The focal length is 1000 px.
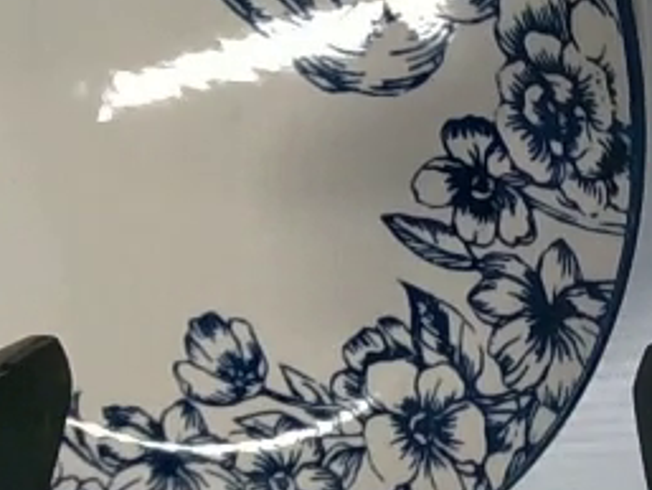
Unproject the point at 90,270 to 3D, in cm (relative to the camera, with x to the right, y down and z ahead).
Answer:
(-5.2, 0.6, 22.4)

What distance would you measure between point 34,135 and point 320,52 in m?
0.07

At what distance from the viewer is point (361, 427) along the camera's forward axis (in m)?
0.21

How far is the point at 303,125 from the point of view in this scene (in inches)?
7.53

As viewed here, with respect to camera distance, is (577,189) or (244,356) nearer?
(577,189)

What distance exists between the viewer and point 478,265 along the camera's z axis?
7.34 inches

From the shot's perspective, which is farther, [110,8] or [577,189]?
[110,8]

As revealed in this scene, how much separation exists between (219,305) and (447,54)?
0.248 ft

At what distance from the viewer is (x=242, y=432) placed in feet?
0.73

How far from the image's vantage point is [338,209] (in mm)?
195

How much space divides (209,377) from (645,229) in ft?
0.34

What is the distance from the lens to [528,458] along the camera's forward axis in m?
0.18

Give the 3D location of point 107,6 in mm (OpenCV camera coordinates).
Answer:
(-42, -47, 197)

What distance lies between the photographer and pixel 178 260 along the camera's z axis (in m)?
0.21

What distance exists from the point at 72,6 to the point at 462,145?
0.272 ft

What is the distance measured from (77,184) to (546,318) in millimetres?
103

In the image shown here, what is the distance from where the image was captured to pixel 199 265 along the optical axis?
21.2 cm

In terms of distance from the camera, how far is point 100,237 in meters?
0.22

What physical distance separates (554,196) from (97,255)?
0.10m

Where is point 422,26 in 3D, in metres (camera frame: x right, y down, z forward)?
(0.017, -0.038, 0.174)
